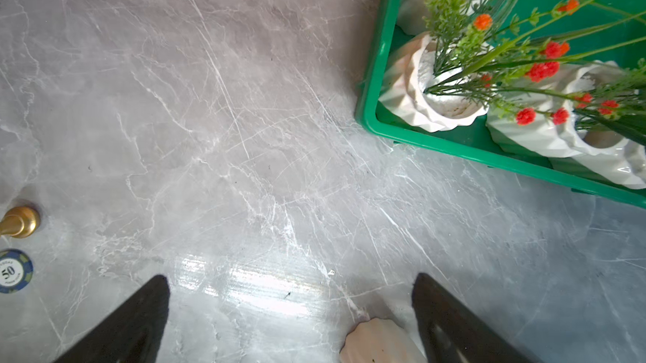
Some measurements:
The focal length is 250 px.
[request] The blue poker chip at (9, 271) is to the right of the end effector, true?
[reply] nope
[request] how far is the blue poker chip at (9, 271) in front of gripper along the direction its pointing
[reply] 10.5 centimeters
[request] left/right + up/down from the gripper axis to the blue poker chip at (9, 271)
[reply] 28.0 centimeters left; 12.6 centimeters down
